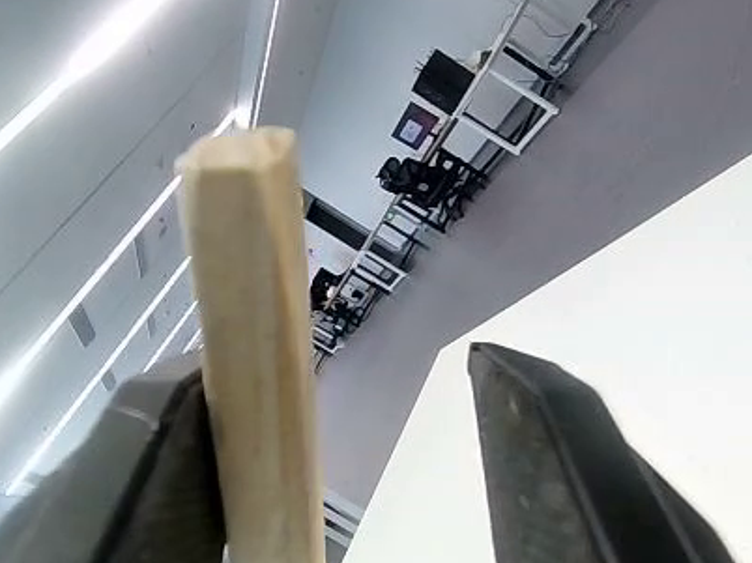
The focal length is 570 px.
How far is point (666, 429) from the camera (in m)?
0.300
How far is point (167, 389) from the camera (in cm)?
7.6
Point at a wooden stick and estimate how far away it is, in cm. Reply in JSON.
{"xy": [242, 197], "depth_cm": 6.9}
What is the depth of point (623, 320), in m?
0.406
